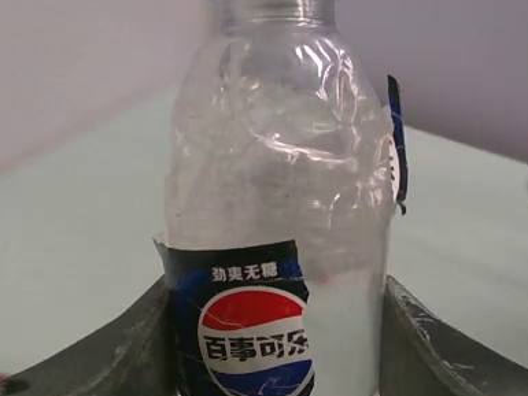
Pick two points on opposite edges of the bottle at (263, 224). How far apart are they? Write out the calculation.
Physical size ≈ 4.7 cm
Opposite edges: (167, 222), (389, 227)
Size in pixels = √((389 − 167)² + (227 − 222)²) = 222 px
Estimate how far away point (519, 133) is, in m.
0.791
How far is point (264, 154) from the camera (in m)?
0.102
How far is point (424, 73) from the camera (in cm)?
82.0
